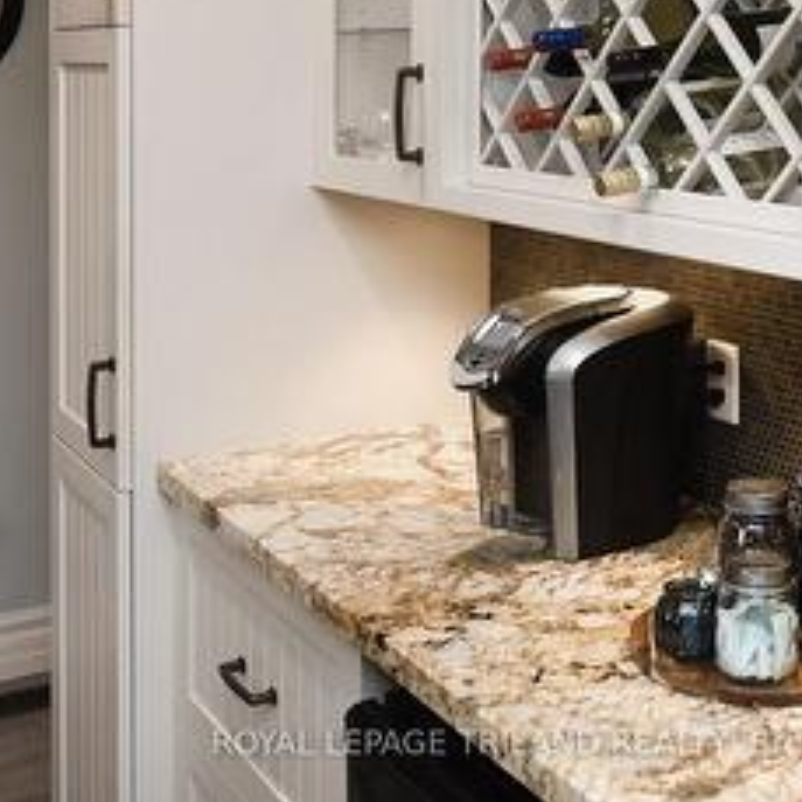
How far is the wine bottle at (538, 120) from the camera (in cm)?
173.8
